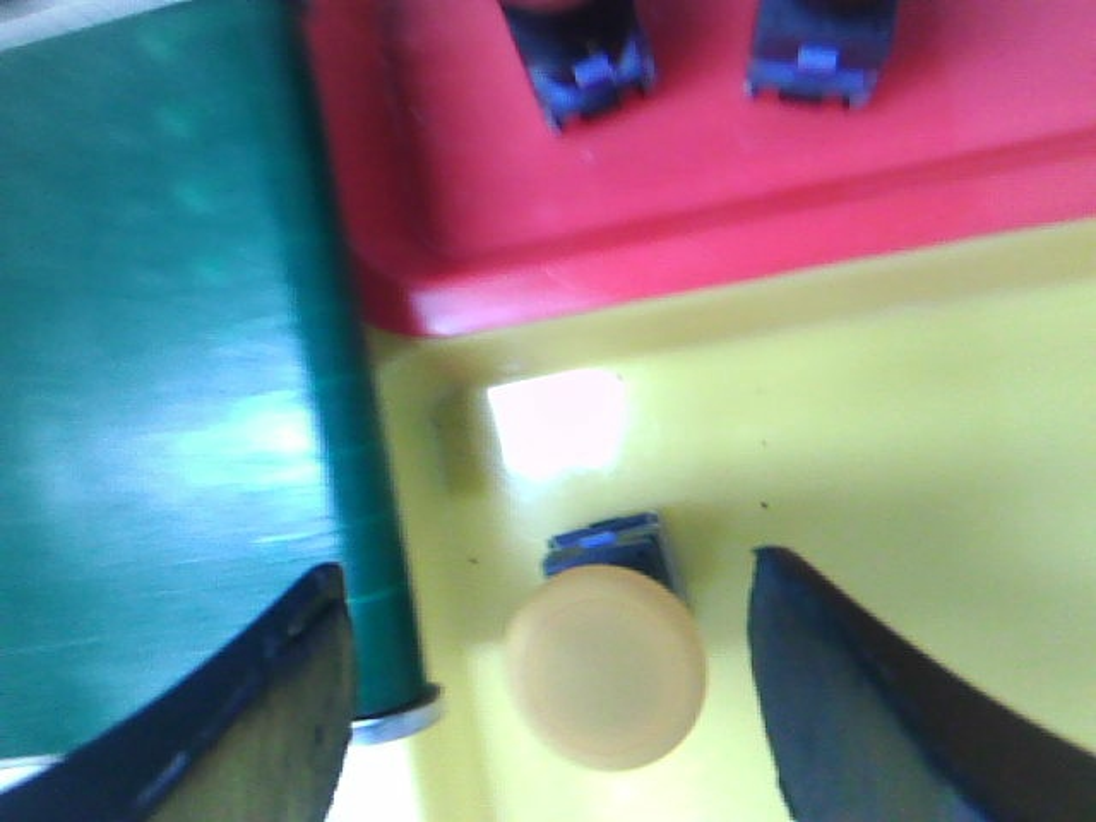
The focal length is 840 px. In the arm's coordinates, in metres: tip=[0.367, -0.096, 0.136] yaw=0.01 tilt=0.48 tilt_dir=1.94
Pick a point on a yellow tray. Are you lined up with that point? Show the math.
Yellow tray: at (884, 418)
Where the gripper would land: (597, 580)
Offset right in the image ≈ 0.068 m
Offset up in the image ≈ 0.032 m
Image right, in the arm's axes = (cos(yaw), sin(yaw)) = (cos(0.01), sin(0.01)) = (1.000, 0.010)
Image up, in the arm's axes = (-sin(yaw), cos(yaw)) = (-0.010, 1.000)
Move = offset right * image right + offset up * image up = 0.068 * (1.000, 0.010) + 0.032 * (-0.010, 1.000) = (0.068, 0.033) m
Target = tip + move = (0.367, -0.096) + (0.068, 0.033) = (0.435, -0.063) m
Length of the move = sqrt(0.068^2 + 0.033^2) = 0.076 m
Lined up (within 0.02 m)? 0.076 >= 0.02, so no
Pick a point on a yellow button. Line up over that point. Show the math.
Yellow button: at (607, 667)
Where the gripper would land: (597, 580)
Offset right in the image ≈ 0.001 m
Offset up in the image ≈ -0.016 m
Image right, in the arm's axes = (cos(yaw), sin(yaw)) = (cos(0.01), sin(0.01)) = (1.000, 0.010)
Image up, in the arm's axes = (-sin(yaw), cos(yaw)) = (-0.010, 1.000)
Move = offset right * image right + offset up * image up = 0.001 * (1.000, 0.010) + (-0.016) * (-0.010, 1.000) = (0.001, -0.016) m
Target = tip + move = (0.367, -0.096) + (0.001, -0.016) = (0.368, -0.112) m
Length of the move = sqrt(0.001^2 + (-0.016)^2) = 0.016 m
Already lined up (within 0.02 m)? 0.016 < 0.02, so yes
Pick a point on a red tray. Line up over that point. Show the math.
Red tray: at (488, 221)
Where the gripper would land: (597, 580)
Offset right in the image ≈ -0.037 m
Offset up in the image ≈ 0.092 m
Image right, in the arm's axes = (cos(yaw), sin(yaw)) = (cos(0.01), sin(0.01)) = (1.000, 0.010)
Image up, in the arm's axes = (-sin(yaw), cos(yaw)) = (-0.010, 1.000)
Move = offset right * image right + offset up * image up = -0.037 * (1.000, 0.010) + 0.092 * (-0.010, 1.000) = (-0.038, 0.092) m
Target = tip + move = (0.367, -0.096) + (-0.038, 0.092) = (0.329, -0.004) m
Length of the move = sqrt((-0.038)^2 + 0.092^2) = 0.100 m
Already lined up (within 0.02 m)? 0.100 >= 0.02, so no
